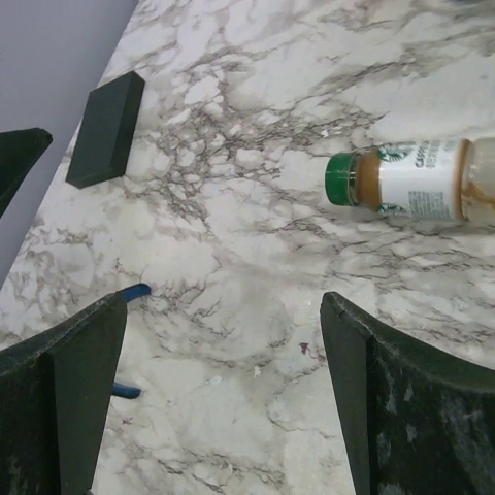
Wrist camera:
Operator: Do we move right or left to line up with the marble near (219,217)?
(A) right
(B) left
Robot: (B)
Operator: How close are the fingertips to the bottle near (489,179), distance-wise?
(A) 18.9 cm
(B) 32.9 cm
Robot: (A)
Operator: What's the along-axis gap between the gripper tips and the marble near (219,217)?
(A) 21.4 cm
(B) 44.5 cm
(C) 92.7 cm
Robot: (A)
